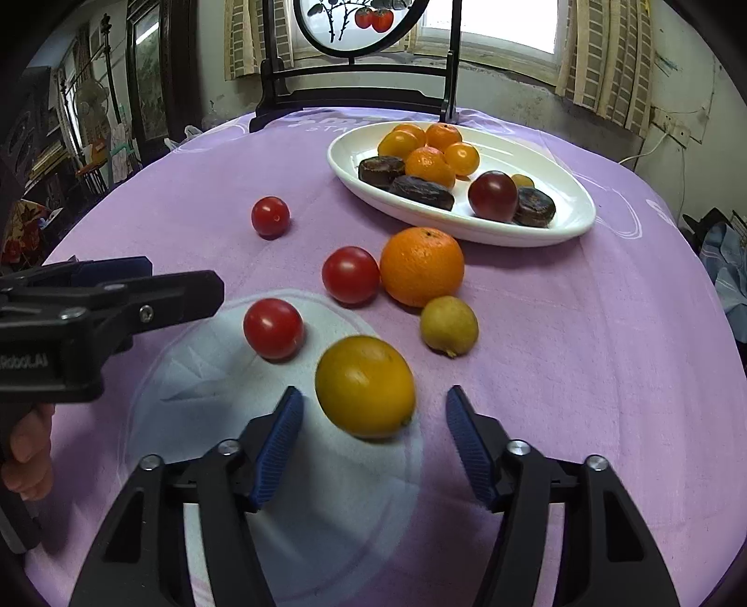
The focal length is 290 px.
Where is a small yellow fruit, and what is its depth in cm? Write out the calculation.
Position in the image: (449, 327)
Edges: (437, 350), (462, 300)
Apparent size = sqrt((462 - 437)^2 + (350 - 300)^2) = 56 px
True size: about 2.6 cm
Distance = focal length * true size / apparent size = 290 * 2.6 / 56 = 13.5 cm
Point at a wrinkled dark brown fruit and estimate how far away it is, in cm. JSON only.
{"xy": [413, 188], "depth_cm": 17.4}
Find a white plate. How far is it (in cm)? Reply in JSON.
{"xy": [354, 146], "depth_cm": 26.1}
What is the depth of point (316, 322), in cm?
15.1
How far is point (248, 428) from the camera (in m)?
0.085
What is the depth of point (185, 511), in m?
0.085
